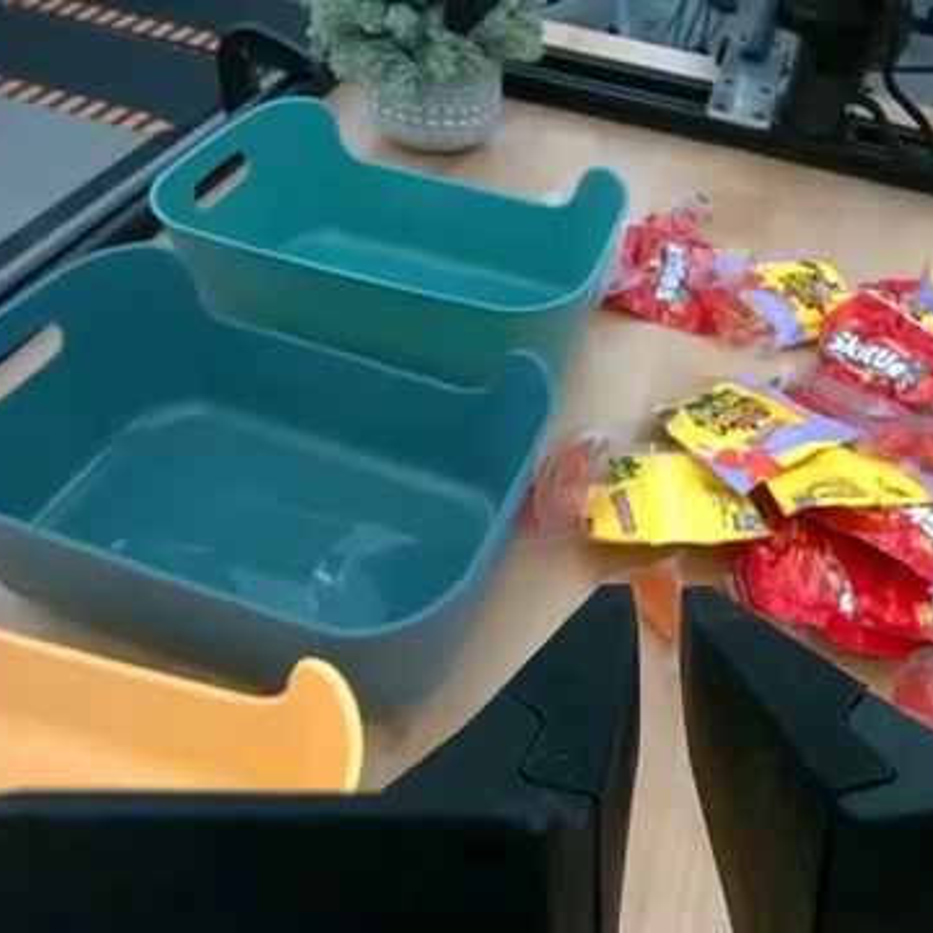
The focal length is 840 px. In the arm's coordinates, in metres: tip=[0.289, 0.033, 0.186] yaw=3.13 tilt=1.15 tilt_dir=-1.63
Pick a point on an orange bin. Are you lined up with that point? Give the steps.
Orange bin: pixel (45, 739)
Going straight down, the gripper lands: below the picture
Error right in the picture ~ -0.170 m
Error up in the picture ~ 0.069 m
Picture right, in the arm's axes = (cos(yaw), sin(yaw)) = (cos(3.13), sin(3.13)) = (-1.000, 0.012)
Picture up, in the arm's axes = (-sin(yaw), cos(yaw)) = (-0.012, -1.000)
Move = error right * picture right + error up * picture up = -0.170 * (-1.000, 0.012) + 0.069 * (-0.012, -1.000) = (0.169, -0.071) m
New position = tip + move = (0.289, 0.033) + (0.169, -0.071) = (0.458, -0.038) m
Distance to move = sqrt(0.169**2 + (-0.071)**2) = 0.183 m
Lined up (within 0.02 m)? 0.183 >= 0.02, so no
